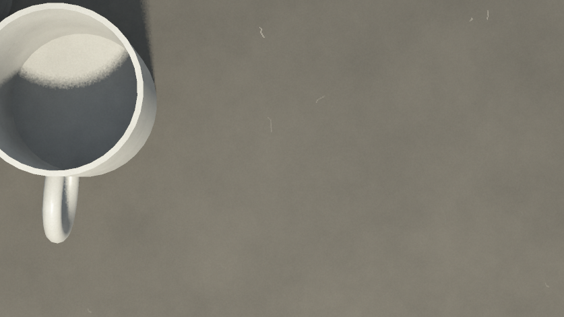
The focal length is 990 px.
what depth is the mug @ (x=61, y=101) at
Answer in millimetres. Roughly 591 mm from the viewpoint.
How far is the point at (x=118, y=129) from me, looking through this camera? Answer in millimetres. Depth: 592 mm.
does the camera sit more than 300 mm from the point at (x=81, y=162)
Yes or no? yes
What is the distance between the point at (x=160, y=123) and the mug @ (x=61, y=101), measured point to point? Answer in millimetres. My estimate is 60 mm.
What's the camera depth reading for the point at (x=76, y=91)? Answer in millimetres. That's 592 mm.
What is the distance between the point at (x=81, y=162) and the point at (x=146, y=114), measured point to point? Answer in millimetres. My estimate is 74 mm.
